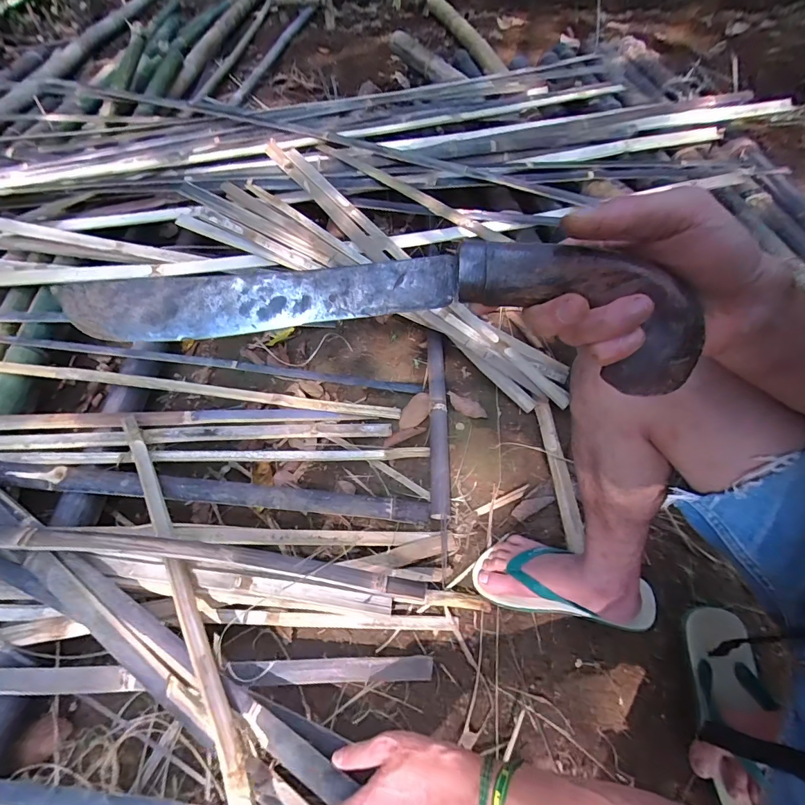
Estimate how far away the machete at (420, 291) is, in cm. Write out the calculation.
Endpoints: (65, 287), (702, 352)
True size ≈ 38.6 cm
Size in the image = √((702 - 65)² + (352 - 287)²) = 640 px
Focal length ≈ 420 px
Distance = focal length · true size / size in the image = 420 · 38.6 / 640 = 25.3 cm
